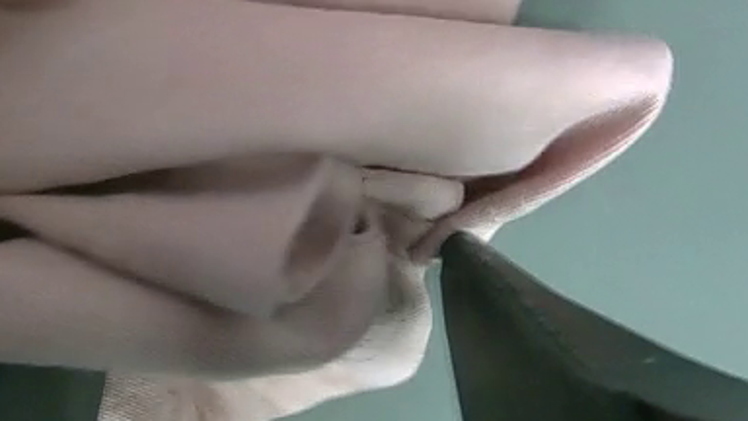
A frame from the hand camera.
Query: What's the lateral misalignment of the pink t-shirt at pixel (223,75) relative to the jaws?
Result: Left by 0.8 cm.
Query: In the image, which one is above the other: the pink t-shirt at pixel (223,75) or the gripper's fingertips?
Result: The pink t-shirt at pixel (223,75).
